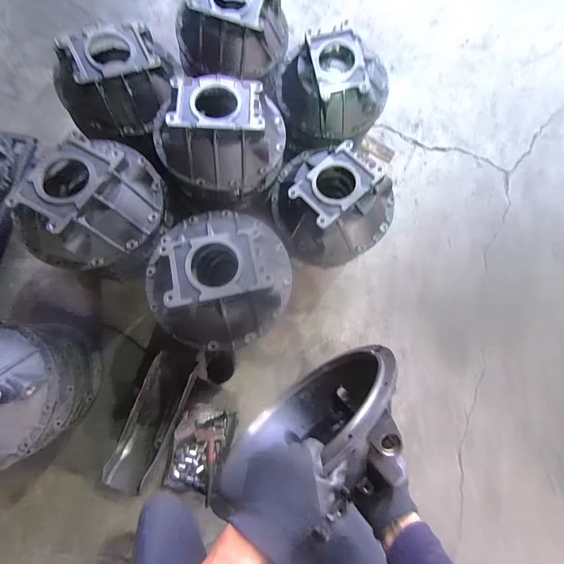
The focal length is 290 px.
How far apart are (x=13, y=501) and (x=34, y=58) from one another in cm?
181.9

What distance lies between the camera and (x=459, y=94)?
4.598 feet

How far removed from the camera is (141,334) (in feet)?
3.900

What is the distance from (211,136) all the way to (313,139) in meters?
0.400

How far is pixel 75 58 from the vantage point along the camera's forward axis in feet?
2.724

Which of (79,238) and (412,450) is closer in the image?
(79,238)

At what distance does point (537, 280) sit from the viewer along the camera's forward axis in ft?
4.104

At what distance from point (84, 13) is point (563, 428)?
2.659 meters

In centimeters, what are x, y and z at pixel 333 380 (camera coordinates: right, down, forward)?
(11.8, 22.7, 67.1)

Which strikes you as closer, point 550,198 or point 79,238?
point 79,238

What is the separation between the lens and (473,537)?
103.8 cm

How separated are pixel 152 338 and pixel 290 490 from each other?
976 millimetres

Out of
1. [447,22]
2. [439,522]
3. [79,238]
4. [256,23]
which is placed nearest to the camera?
[79,238]

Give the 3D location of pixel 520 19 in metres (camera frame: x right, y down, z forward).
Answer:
(1.145, -1.258, 1.406)

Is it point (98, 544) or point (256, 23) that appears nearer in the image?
point (256, 23)

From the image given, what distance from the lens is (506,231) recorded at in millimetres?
1277

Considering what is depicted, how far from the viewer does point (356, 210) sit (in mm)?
826

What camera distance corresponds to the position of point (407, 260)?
1.265 metres

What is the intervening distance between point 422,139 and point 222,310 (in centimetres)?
127.9

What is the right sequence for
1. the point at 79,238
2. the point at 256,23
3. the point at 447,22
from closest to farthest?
the point at 79,238 → the point at 256,23 → the point at 447,22

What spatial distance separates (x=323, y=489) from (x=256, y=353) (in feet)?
2.708

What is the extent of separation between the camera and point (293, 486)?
32.2 cm

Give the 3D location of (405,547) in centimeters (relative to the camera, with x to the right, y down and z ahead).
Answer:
(16.1, 34.6, 38.2)
